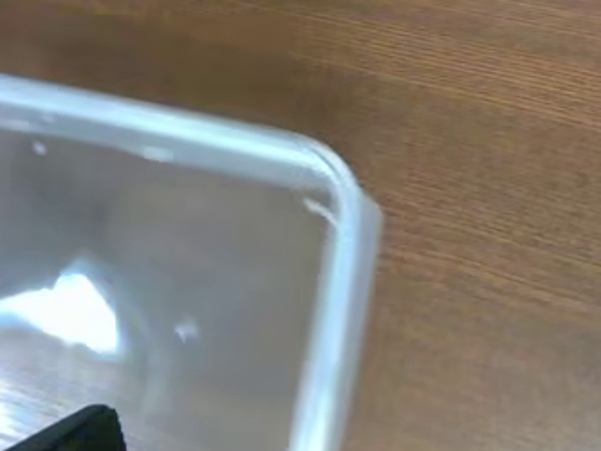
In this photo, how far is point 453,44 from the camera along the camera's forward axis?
31.9 centimetres

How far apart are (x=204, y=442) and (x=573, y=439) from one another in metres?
0.207

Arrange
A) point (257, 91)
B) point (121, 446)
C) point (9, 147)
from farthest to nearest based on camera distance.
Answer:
1. point (9, 147)
2. point (257, 91)
3. point (121, 446)

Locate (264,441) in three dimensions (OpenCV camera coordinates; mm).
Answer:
(-19, 123, 342)

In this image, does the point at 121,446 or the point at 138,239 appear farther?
the point at 138,239

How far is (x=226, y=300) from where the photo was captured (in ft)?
1.159

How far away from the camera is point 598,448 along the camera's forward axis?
28.5 centimetres

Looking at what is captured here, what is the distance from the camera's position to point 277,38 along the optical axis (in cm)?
35.2

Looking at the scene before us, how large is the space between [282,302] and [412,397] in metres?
0.091

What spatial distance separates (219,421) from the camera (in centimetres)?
35.1

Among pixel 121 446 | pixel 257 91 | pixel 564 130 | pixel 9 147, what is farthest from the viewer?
pixel 9 147

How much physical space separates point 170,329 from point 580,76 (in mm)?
275

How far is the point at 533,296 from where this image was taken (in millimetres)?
299

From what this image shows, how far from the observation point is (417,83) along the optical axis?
1.066ft

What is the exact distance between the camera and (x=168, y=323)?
1.193 ft

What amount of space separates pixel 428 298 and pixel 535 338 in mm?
61

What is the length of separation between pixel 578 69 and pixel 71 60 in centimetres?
30.7

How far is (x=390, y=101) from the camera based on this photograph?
0.329 m

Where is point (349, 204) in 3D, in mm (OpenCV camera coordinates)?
(29, -12, 334)

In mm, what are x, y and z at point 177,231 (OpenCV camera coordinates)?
(-71, 4, 365)

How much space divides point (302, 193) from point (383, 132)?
0.058 meters

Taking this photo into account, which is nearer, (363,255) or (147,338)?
(363,255)

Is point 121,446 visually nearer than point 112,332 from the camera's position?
Yes
